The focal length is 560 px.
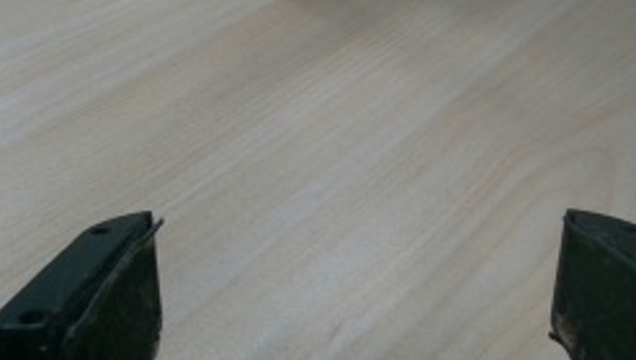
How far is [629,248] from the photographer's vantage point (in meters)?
0.081

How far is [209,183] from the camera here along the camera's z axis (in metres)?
0.161

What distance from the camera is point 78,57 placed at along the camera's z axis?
192 millimetres

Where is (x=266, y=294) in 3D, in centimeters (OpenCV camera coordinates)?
(-1.3, 2.9, 14.0)

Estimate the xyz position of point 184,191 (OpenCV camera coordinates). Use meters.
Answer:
(-0.038, 0.003, 0.159)

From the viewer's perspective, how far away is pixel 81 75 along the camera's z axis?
0.612 feet

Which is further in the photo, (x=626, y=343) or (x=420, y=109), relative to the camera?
(x=420, y=109)

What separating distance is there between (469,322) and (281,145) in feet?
0.246

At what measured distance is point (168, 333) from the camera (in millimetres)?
132

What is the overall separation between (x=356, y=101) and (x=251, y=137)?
0.038 meters

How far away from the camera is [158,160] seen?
0.542 ft

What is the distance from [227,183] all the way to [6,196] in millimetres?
61

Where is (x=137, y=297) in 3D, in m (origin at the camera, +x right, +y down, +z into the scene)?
(-0.027, 0.018, 0.084)

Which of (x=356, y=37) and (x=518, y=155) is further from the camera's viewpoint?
(x=356, y=37)

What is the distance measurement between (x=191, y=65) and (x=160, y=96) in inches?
0.70

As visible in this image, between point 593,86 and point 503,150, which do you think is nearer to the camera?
point 503,150

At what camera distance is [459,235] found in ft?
0.506

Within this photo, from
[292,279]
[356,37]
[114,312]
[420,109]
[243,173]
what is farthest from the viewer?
[356,37]

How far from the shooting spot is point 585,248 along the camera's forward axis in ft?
0.286

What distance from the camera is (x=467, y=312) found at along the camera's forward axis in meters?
0.140

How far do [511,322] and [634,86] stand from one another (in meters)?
0.111

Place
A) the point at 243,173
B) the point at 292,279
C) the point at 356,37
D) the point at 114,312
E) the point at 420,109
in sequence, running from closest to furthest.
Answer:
the point at 114,312
the point at 292,279
the point at 243,173
the point at 420,109
the point at 356,37
